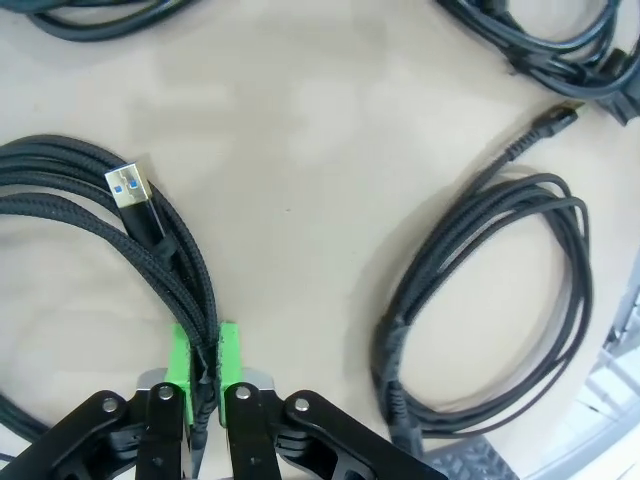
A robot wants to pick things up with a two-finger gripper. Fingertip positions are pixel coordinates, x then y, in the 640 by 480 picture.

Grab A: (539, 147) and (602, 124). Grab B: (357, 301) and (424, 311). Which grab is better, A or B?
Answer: B

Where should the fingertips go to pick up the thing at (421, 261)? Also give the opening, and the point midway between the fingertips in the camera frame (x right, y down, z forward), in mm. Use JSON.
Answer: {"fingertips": [[541, 287], [599, 250]], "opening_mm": 57, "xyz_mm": [151, 12, 180]}

